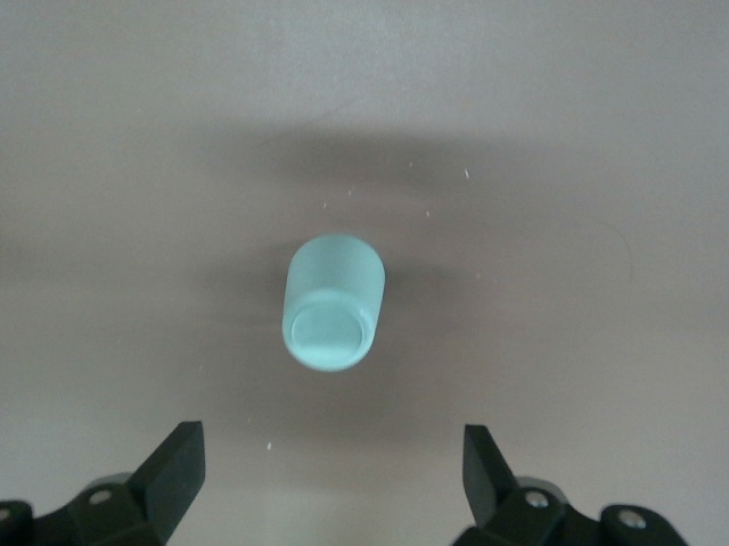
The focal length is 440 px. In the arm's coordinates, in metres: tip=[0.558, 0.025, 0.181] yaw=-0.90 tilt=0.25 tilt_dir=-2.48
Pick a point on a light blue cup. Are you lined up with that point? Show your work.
Light blue cup: pixel (335, 283)
Spot straight below the gripper: (347, 313)
Gap right in the picture ≈ -0.008 m
Gap up in the picture ≈ 0.013 m
Picture right, in the arm's axes = (cos(yaw), sin(yaw)) = (cos(-0.90), sin(-0.90)) = (0.622, -0.783)
Picture up, in the arm's axes = (-sin(yaw), cos(yaw)) = (0.783, 0.622)
Move = gap right × picture right + gap up × picture up = -0.008 × (0.622, -0.783) + 0.013 × (0.783, 0.622) = (0.005, 0.014) m
New position = tip + move = (0.558, 0.025) + (0.005, 0.014) = (0.563, 0.039) m
Length of the move = √(0.005² + 0.014²) = 0.015 m
Lined up (within 0.02 m)? 0.015 < 0.02, so yes
